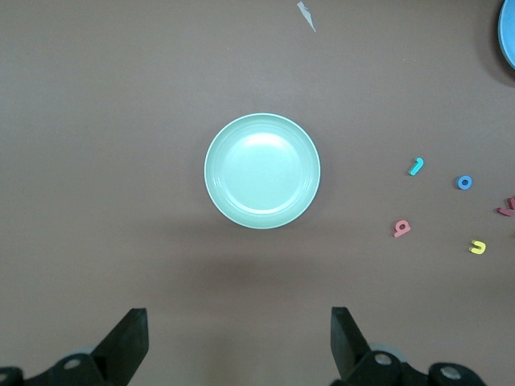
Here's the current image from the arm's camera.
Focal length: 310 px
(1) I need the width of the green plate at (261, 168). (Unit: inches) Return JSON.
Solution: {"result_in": 7.7}
